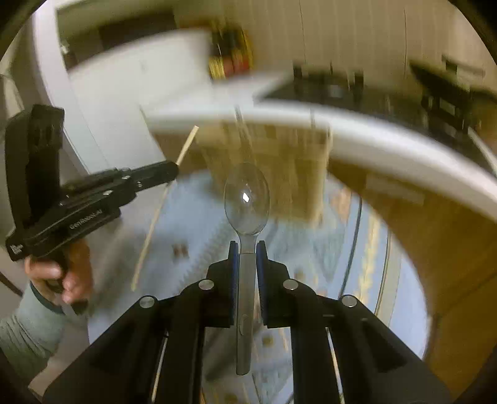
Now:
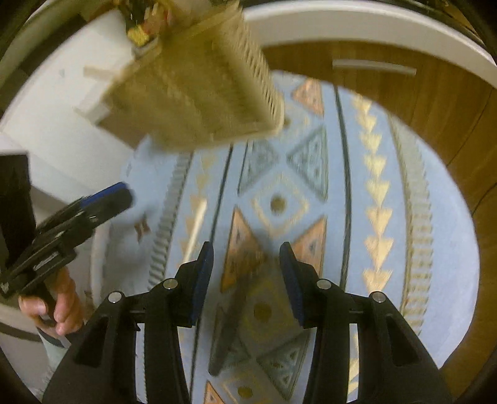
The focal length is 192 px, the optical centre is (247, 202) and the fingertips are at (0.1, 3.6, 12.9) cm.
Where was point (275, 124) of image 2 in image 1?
[313, 218]
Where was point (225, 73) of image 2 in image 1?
[303, 182]
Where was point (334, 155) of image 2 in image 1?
[344, 253]
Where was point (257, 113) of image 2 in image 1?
[307, 209]
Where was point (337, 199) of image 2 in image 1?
[336, 281]
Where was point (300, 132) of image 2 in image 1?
[327, 229]
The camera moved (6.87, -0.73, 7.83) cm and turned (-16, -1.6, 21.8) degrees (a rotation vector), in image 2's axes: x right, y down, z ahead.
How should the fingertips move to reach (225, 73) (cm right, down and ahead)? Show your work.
In image 1: (303, 182)
Lens distortion: too large to triangulate
Depth ≈ 13.3 cm
Right of the camera ≈ -1.8 cm
Down from the camera ≈ -10.7 cm
From the fingertips = (right, down, depth) - fingertips = (-1.8, -10.7, 13.3) - (0.1, 3.6, 12.9) = (-1.9, -14.3, 0.4) cm
Between the fingers? no
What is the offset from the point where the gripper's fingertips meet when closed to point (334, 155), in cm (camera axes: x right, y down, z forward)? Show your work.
In image 1: (344, 253)
Lens distortion: too large to triangulate
Depth ≈ 17.3 cm
Right of the camera ≈ 8.7 cm
Down from the camera ≈ -4.6 cm
From the fingertips = (right, down, depth) - fingertips = (8.7, -4.6, 17.3) - (0.1, 3.6, 12.9) = (8.6, -8.2, 4.4) cm
Between the fingers? no
